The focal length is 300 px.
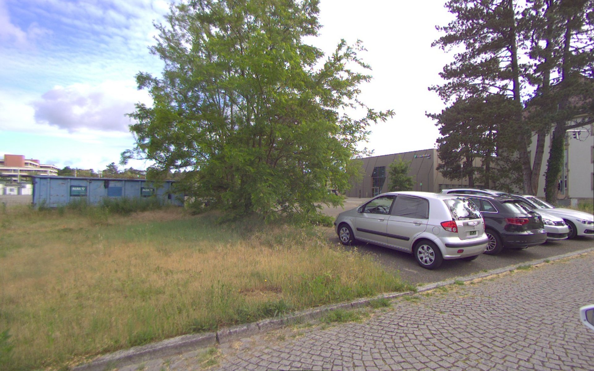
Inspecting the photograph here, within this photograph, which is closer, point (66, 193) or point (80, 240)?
point (80, 240)

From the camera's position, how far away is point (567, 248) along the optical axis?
27.8ft

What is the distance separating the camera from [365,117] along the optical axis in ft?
33.7

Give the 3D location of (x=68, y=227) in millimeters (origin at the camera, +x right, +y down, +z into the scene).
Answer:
(-7165, 1176, 9451)

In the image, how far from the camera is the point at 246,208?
993cm

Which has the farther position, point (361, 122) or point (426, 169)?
point (426, 169)

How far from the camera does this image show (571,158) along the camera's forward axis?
42.4 meters

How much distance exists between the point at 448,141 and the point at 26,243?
83.6 feet

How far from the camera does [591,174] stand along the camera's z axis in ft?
140

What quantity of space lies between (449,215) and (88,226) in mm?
10367

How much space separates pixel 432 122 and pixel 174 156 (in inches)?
769

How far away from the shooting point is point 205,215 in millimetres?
10456

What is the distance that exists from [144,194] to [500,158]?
54.5 m

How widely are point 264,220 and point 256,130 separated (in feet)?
9.20

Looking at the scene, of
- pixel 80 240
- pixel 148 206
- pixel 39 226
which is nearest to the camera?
pixel 80 240

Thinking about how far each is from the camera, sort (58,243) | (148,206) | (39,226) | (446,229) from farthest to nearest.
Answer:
(148,206) > (39,226) > (58,243) > (446,229)

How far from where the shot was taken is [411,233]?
6.43m

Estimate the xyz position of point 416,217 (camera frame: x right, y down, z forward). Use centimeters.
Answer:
(244, 60, 635)

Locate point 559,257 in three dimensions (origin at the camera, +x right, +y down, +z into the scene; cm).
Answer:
(625, 162, 732)

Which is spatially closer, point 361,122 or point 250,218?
point 250,218

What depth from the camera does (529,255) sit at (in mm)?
7360

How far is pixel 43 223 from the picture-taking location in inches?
400

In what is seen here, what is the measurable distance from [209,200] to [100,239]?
16.7ft
